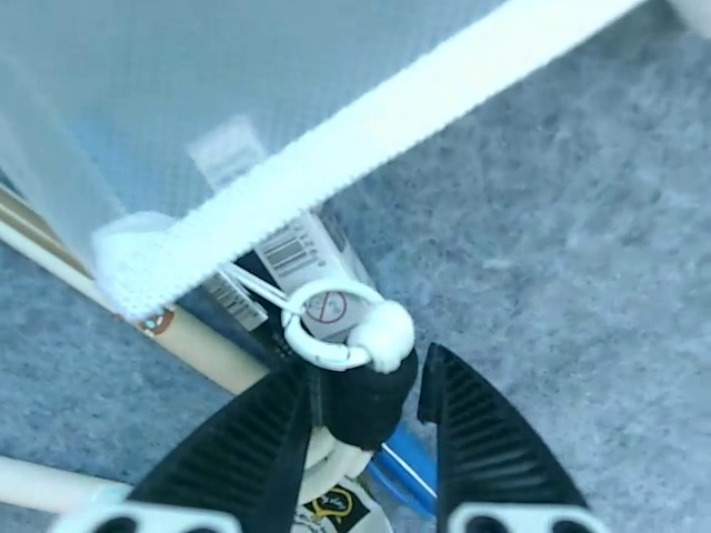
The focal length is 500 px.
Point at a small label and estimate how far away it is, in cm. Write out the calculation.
Position in the image: (223, 154)
Edges: (198, 170), (256, 134)
Apparent size = sqrt((256 - 198)^2 + (170 - 134)^2) = 68 px
Physical size ≈ 1.5 cm
Distance from the camera = focal length * physical size / apparent size = 500 * 1.5 / 68 = 11.0 cm
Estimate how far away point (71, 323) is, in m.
0.138
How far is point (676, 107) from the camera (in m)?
0.111
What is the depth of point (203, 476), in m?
0.084
